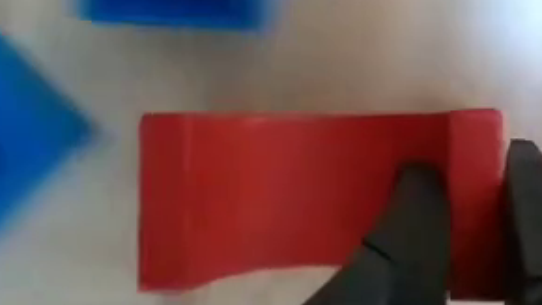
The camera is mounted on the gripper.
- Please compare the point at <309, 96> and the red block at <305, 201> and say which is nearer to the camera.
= red block at <305, 201>
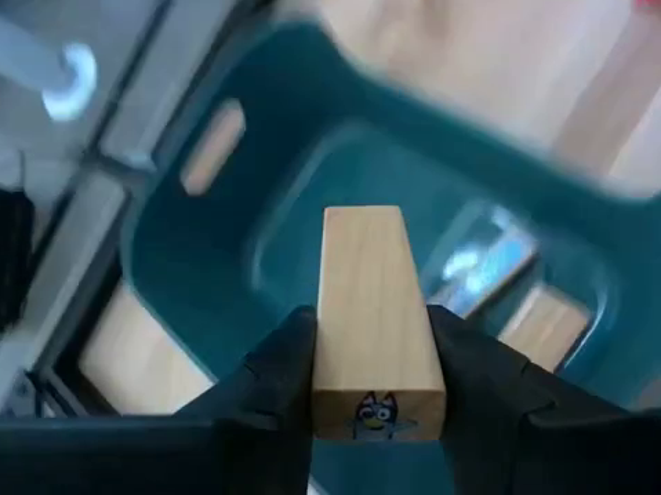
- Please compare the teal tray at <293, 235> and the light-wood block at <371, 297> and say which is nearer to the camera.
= light-wood block
